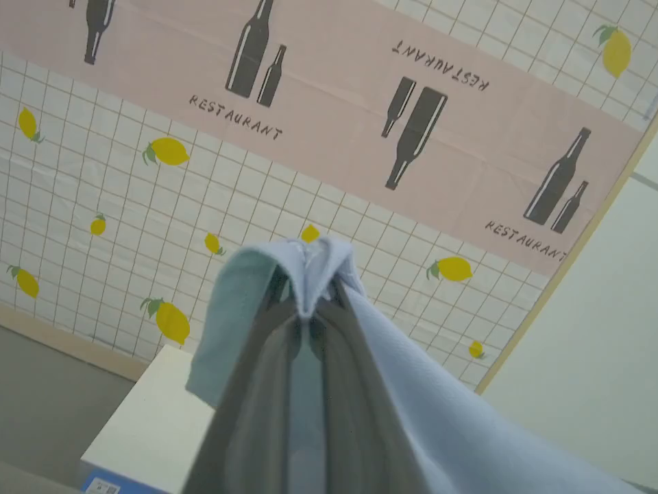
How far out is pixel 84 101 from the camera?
55.0cm

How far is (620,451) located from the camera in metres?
1.111

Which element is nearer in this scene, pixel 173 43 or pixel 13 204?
pixel 173 43

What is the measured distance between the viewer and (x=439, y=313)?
2.359ft

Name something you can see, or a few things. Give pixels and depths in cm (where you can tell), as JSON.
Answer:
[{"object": "garment", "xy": [438, 412]}, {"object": "lemon-print partition", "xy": [129, 205], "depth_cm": 61.8}]

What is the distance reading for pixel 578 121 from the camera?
2.037 feet

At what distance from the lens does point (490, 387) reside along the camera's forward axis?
3.257ft

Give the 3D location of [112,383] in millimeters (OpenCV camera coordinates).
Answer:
(-505, 322, 732)

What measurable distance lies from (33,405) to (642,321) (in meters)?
1.483

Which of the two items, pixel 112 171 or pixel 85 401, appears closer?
pixel 112 171

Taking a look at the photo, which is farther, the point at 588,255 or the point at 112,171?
the point at 588,255

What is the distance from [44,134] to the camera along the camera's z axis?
56.5 centimetres

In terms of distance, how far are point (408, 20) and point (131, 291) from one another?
2.433 ft

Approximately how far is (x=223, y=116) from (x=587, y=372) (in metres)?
1.165

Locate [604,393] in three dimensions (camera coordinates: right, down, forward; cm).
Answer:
(79.2, 42.3, 102.9)

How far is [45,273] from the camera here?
0.663 m

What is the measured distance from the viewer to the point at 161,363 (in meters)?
0.685

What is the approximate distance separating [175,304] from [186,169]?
0.967ft
